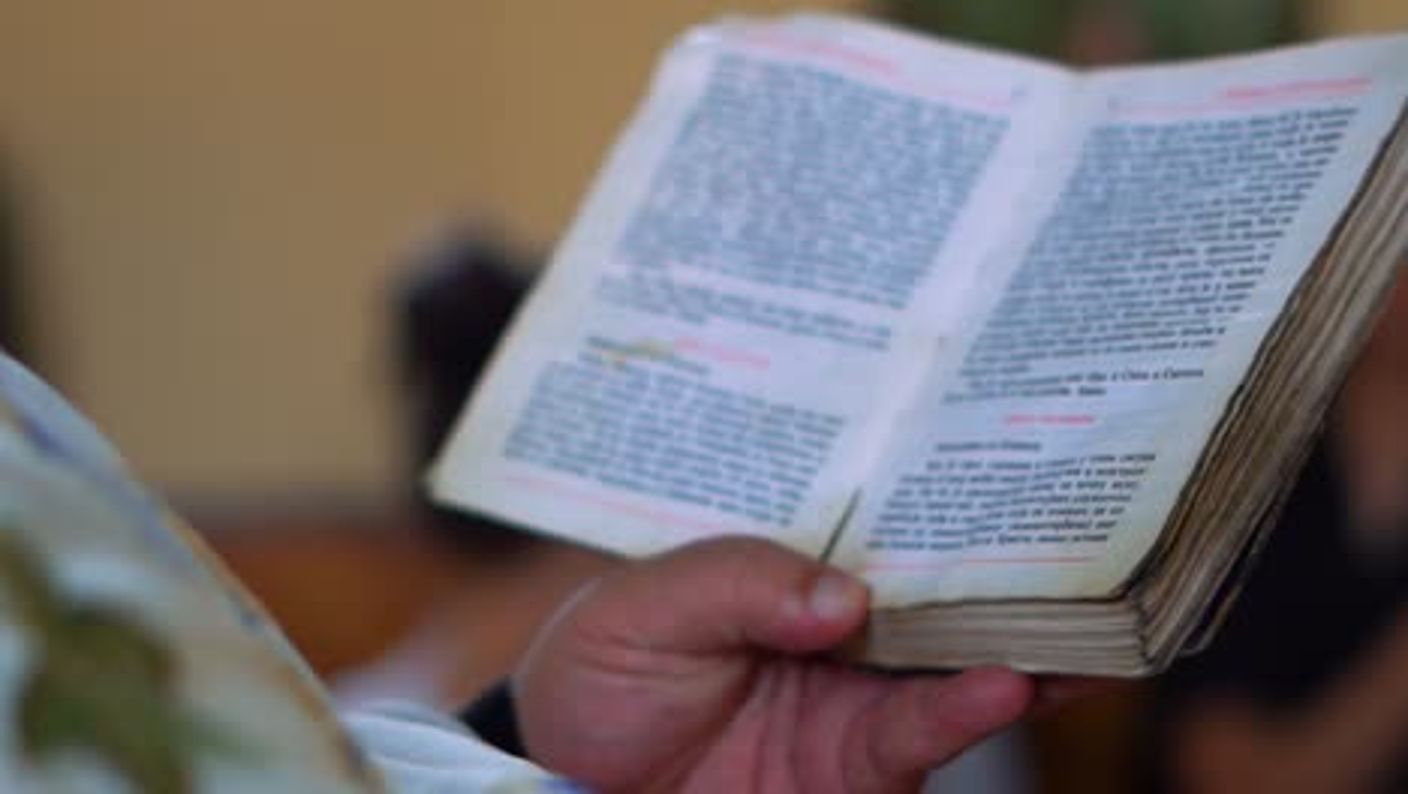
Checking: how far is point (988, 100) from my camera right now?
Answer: 98.6 cm
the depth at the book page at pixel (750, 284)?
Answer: 98.6 cm
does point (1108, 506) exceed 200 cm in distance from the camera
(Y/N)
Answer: N
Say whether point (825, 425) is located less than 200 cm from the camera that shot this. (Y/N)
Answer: Y
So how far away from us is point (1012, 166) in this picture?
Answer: 97.0 cm
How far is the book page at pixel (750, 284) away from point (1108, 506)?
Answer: 14.7 cm
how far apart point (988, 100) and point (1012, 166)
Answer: 2.4 cm
